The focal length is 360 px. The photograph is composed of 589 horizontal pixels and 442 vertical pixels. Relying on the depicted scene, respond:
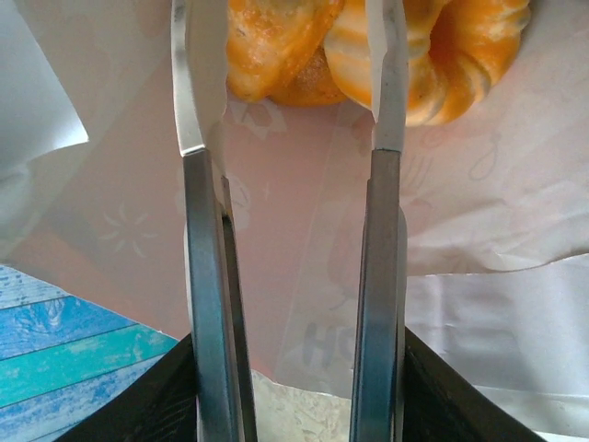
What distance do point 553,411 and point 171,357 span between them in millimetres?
113

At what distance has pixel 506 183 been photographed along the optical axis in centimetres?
15.2

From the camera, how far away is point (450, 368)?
2.66 inches

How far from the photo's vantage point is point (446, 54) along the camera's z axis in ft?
0.535

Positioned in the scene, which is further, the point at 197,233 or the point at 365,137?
the point at 365,137

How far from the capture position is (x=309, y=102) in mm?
212

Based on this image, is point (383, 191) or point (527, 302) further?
point (527, 302)

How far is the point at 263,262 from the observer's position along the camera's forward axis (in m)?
0.178

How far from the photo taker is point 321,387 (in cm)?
14.7

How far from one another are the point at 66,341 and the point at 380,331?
66.6cm

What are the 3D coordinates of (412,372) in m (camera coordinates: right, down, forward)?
(0.024, 0.031, 0.072)

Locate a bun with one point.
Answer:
(276, 46)

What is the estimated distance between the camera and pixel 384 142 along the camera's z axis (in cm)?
8.5

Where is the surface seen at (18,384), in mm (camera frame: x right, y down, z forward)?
(-428, 257, 554)

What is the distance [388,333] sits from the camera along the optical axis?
0.244ft

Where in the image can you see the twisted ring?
[460, 55]

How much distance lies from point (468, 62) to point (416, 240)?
0.279 ft

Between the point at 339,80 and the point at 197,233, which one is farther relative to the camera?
the point at 339,80

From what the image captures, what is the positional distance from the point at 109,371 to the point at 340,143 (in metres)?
0.637
